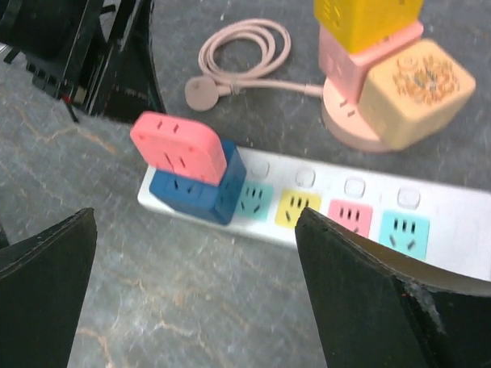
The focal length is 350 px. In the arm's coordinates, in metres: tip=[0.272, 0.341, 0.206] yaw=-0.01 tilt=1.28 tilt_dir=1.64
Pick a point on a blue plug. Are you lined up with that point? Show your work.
Blue plug: pixel (193, 190)
Where the gripper would land if lowered vertically: (251, 269)
Offset right in the picture ≈ -0.032 m
Offset up in the picture ≈ 0.051 m
Picture right, in the arm's axes = (cos(yaw), sin(yaw)) = (cos(-0.01), sin(-0.01)) = (1.000, -0.010)
Picture up, in the arm's axes = (-sin(yaw), cos(yaw)) = (0.010, 1.000)
Move = offset right · picture right + offset up · picture up = -0.032 · (1.000, -0.010) + 0.051 · (0.010, 1.000) = (-0.031, 0.051) m
New position = tip + move = (0.272, 0.341) + (-0.031, 0.051) = (0.241, 0.392) m
Distance to move = √((-0.031)² + 0.051²) = 0.060 m
Lined up (within 0.02 m)? 0.060 ≥ 0.02, so no
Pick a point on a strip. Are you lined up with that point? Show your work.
Strip: pixel (448, 202)
Where the gripper would land if lowered vertically: (251, 269)
Offset right in the picture ≈ 0.164 m
Offset up in the picture ≈ 0.042 m
Picture right, in the arm's axes = (cos(yaw), sin(yaw)) = (cos(-0.01), sin(-0.01)) = (1.000, -0.010)
Picture up, in the arm's axes = (-sin(yaw), cos(yaw)) = (0.010, 1.000)
Move = offset right · picture right + offset up · picture up = 0.164 · (1.000, -0.010) + 0.042 · (0.010, 1.000) = (0.164, 0.040) m
New position = tip + move = (0.272, 0.341) + (0.164, 0.040) = (0.436, 0.381) m
Distance to move = √(0.164² + 0.040²) = 0.169 m
Lined up (within 0.02 m)? 0.169 ≥ 0.02, so no
